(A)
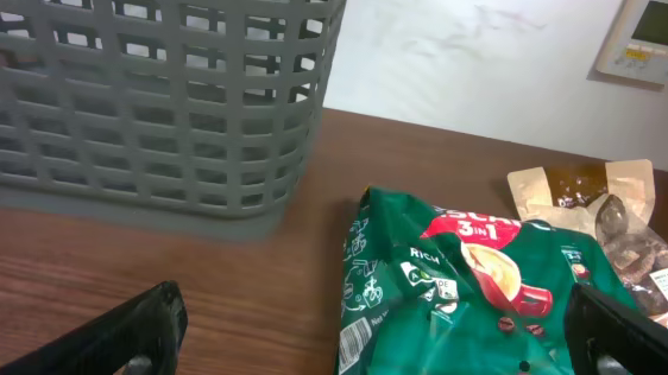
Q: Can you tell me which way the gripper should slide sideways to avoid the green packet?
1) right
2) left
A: 2) left
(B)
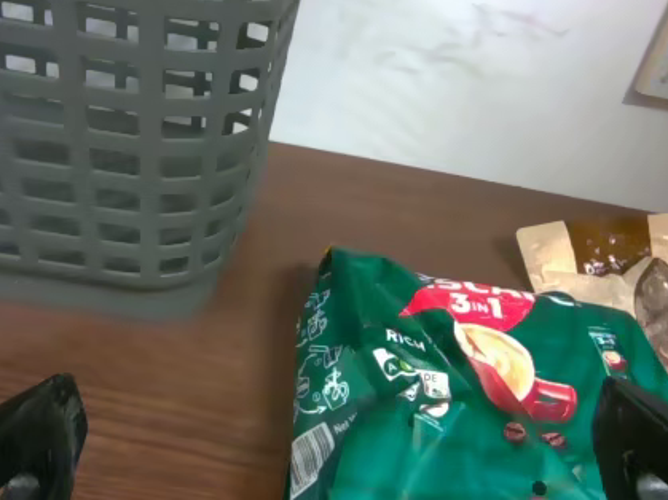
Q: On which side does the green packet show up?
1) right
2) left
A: 1) right
